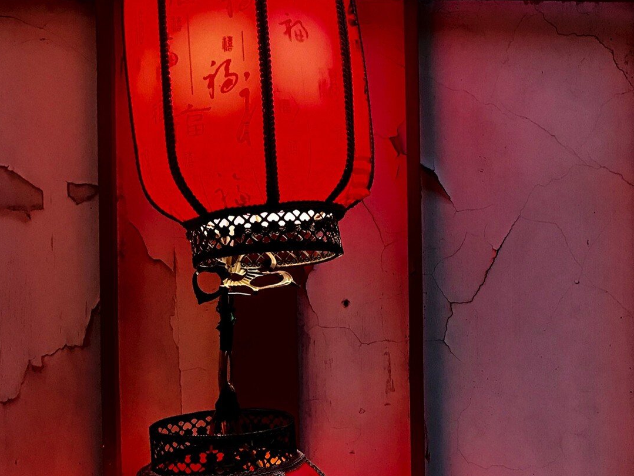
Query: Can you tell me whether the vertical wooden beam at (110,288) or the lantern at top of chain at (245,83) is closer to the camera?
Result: lantern at top of chain
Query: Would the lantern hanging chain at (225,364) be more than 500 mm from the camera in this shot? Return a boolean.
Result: True
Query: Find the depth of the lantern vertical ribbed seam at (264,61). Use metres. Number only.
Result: 0.813
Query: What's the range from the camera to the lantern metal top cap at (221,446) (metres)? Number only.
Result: 0.898
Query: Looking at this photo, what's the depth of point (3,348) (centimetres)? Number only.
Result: 116.7
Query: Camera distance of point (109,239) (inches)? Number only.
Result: 44.8
